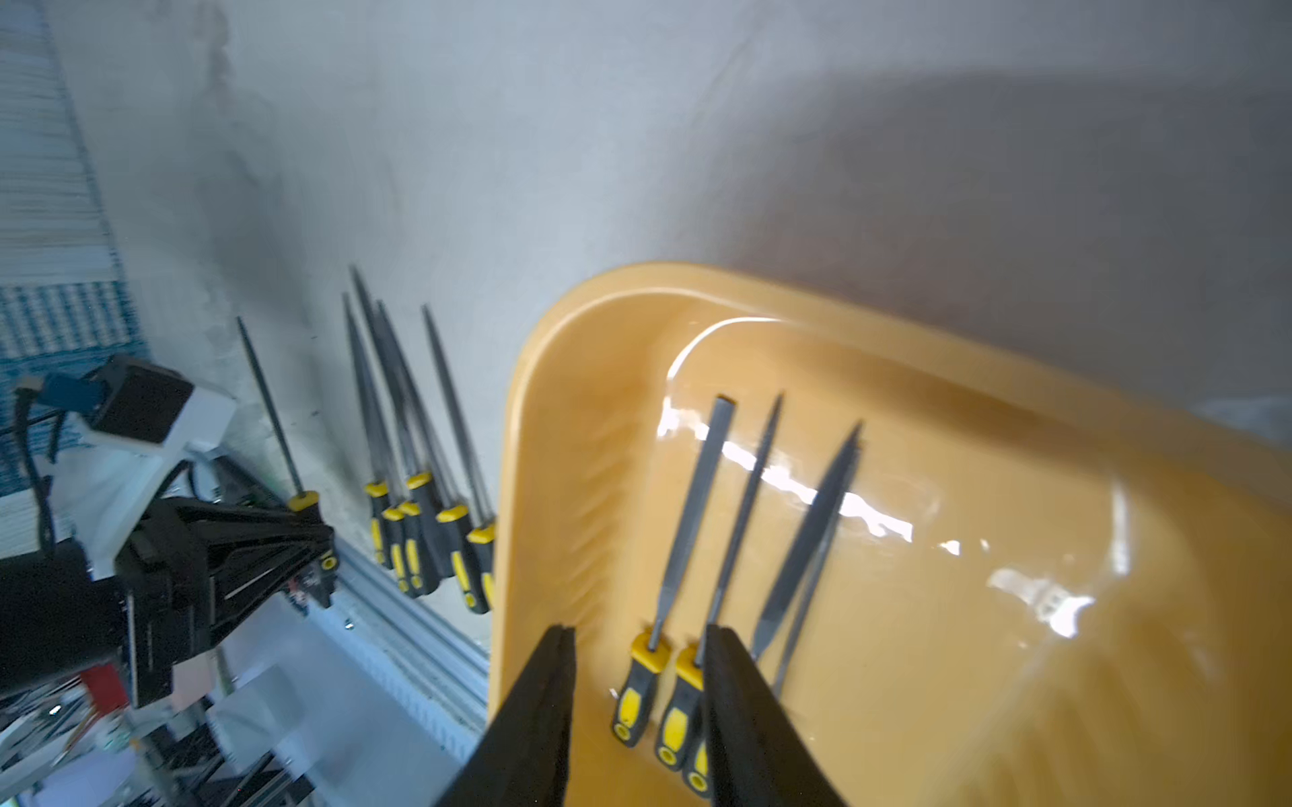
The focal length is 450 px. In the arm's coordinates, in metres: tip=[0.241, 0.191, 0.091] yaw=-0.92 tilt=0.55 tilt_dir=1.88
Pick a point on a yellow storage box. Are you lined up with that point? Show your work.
Yellow storage box: at (1048, 502)
Going straight down, the gripper lands at: (752, 497)
Error right in the picture ≈ 0.077 m
Error up in the picture ≈ 0.018 m
Picture right, in the arm's axes = (cos(yaw), sin(yaw)) = (cos(-0.92), sin(-0.92)) = (0.606, -0.796)
Picture up, in the arm's axes = (-sin(yaw), cos(yaw)) = (0.796, 0.606)
Move = error right × picture right + error up × picture up = 0.077 × (0.606, -0.796) + 0.018 × (0.796, 0.606) = (0.061, -0.050) m
Target = tip + move = (0.241, 0.191) + (0.061, -0.050) = (0.302, 0.141) m
Distance to move = √(0.061² + (-0.050)²) = 0.079 m
Lined up (within 0.02 m)? 0.079 ≥ 0.02, so no
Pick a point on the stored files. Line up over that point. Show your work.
Stored files: at (688, 516)
Going straight down, the gripper lands at: (752, 497)
Error right in the picture ≈ -0.024 m
Error up in the picture ≈ -0.015 m
Picture right, in the arm's axes = (cos(yaw), sin(yaw)) = (cos(-0.92), sin(-0.92)) = (0.606, -0.796)
Picture up, in the arm's axes = (-sin(yaw), cos(yaw)) = (0.796, 0.606)
Move = error right × picture right + error up × picture up = -0.024 × (0.606, -0.796) + (-0.015) × (0.796, 0.606) = (-0.026, 0.010) m
Target = tip + move = (0.241, 0.191) + (-0.026, 0.010) = (0.215, 0.201) m
Distance to move = √((-0.026)² + 0.010²) = 0.028 m
Already lined up (within 0.02 m)? 0.028 ≥ 0.02, so no
